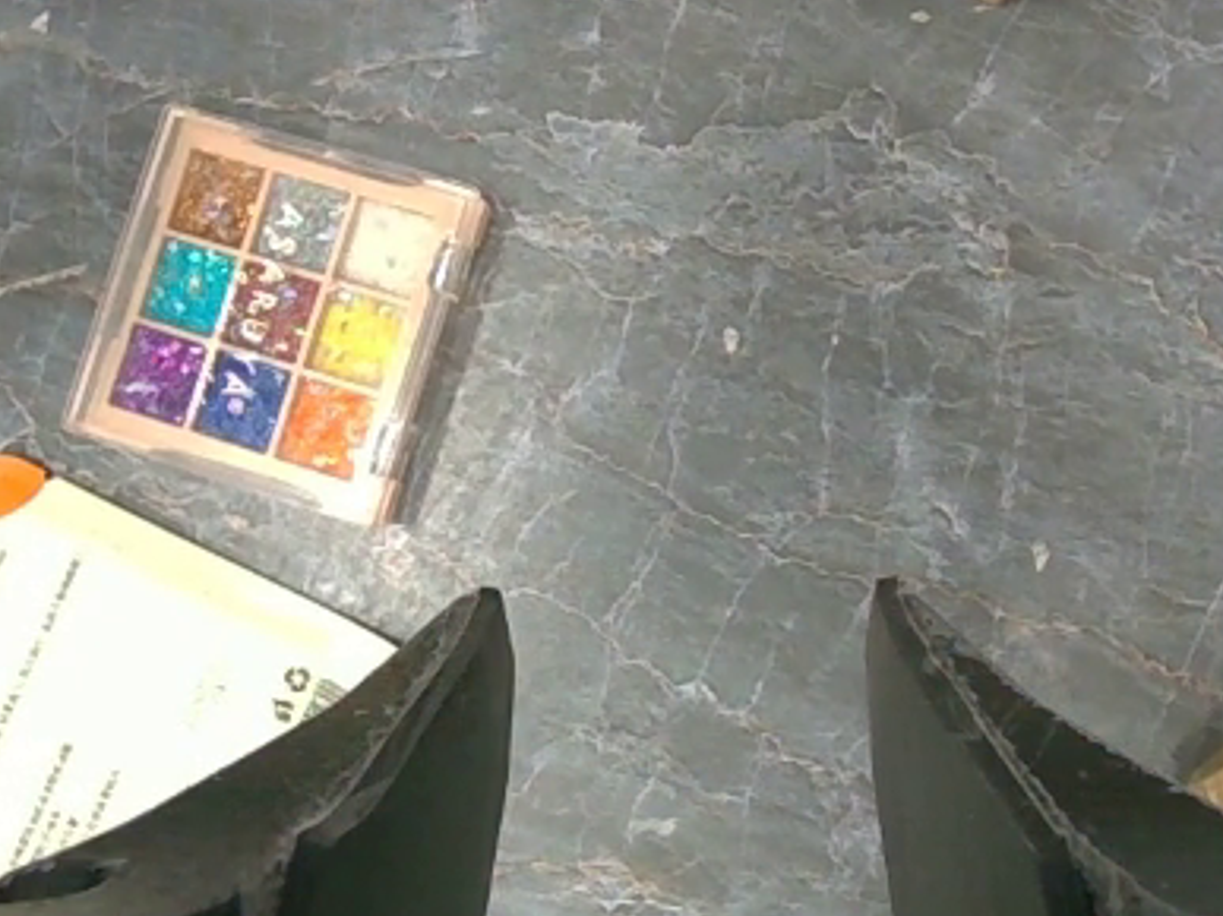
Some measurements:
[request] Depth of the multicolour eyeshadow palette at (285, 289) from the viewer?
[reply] 0.278 m
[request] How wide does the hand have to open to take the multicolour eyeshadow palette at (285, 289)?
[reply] 0.070 m
